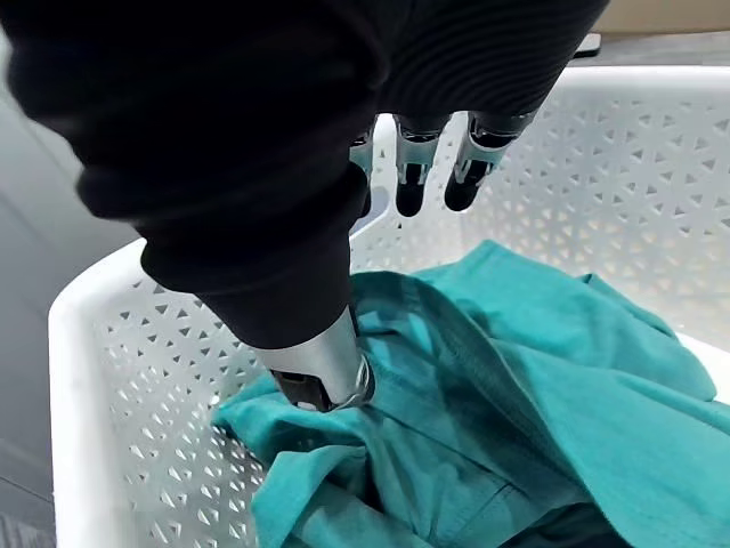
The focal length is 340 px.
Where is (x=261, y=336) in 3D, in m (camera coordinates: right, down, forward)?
(-0.018, 0.009, 0.066)

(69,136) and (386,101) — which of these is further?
(386,101)

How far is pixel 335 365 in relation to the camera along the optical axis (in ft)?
0.258

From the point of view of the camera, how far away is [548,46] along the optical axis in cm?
6.3

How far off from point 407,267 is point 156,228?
8.95 inches

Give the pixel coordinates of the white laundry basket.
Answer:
(126,376)

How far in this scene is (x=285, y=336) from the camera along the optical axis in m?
0.067

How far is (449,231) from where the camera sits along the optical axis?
282 millimetres

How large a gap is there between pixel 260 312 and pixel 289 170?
25 mm

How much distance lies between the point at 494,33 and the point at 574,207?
0.195m

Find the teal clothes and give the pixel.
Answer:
[512,387]

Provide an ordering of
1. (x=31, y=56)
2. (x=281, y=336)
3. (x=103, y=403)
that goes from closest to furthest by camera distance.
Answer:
(x=31, y=56) < (x=281, y=336) < (x=103, y=403)

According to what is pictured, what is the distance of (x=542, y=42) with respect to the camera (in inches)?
2.44

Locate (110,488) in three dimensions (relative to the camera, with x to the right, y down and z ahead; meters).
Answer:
(-0.068, 0.056, 0.096)

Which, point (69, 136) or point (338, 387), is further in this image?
point (338, 387)

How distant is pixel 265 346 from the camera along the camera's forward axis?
6.9 cm

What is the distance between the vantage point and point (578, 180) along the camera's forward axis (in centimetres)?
21.0

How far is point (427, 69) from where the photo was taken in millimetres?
68

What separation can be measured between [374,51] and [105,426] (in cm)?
13.0
